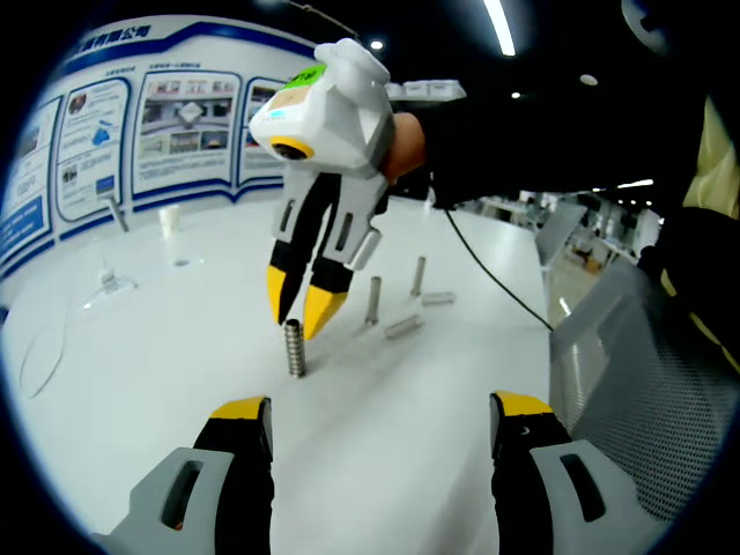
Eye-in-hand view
Input: Kindly provide the distance between the surface at (279, 194) and the surface at (556, 309).
Output: around 122.7 inches
Input: depth from camera for the surface at (374, 167)
Output: around 5.5 inches
Input: What is the distance between the camera and the surface at (266, 334)?
Output: around 9.7 inches
Input: checking depth order, the surface at (279, 194) or the surface at (452, 339) nearer the camera?
Output: the surface at (452, 339)
Input: Would you say the surface at (286, 302) or the surface at (556, 309) is farther from the camera?
Output: the surface at (556, 309)
Input: Taking depth into account, what's the distance between the surface at (286, 302) and the surface at (266, 334)?
Output: around 3.4 inches
Input: How far away from the viewer does the surface at (295, 137) sit?
Output: around 4.1 inches
